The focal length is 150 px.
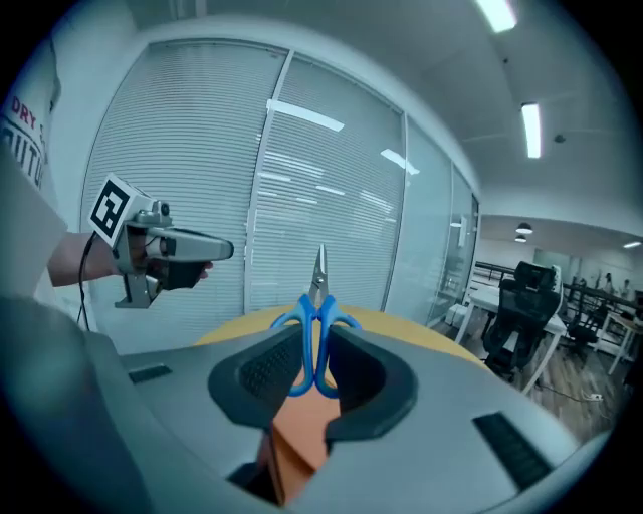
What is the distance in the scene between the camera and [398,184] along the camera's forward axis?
109.3cm

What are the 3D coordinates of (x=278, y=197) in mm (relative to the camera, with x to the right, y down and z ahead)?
(-221, -297, 750)

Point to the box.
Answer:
[301,436]

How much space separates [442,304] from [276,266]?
256.9 cm

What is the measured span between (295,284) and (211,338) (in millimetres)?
526

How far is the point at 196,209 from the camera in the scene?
602 mm

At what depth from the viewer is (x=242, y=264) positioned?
29.35 inches

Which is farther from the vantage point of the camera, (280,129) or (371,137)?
(371,137)

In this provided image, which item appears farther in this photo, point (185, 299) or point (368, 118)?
point (368, 118)

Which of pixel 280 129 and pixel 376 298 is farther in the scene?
pixel 376 298

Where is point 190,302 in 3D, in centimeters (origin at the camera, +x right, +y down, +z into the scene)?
(-70.4, 26.2, 64.8)

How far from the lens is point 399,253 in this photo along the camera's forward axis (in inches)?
47.01

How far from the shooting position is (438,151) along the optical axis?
133.7cm

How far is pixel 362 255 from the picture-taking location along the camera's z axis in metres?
1.045

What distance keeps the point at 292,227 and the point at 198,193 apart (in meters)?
0.517

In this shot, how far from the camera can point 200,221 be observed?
622 millimetres

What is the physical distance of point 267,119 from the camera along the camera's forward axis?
0.636 metres

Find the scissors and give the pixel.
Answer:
[316,300]

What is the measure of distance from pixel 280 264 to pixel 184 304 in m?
0.589
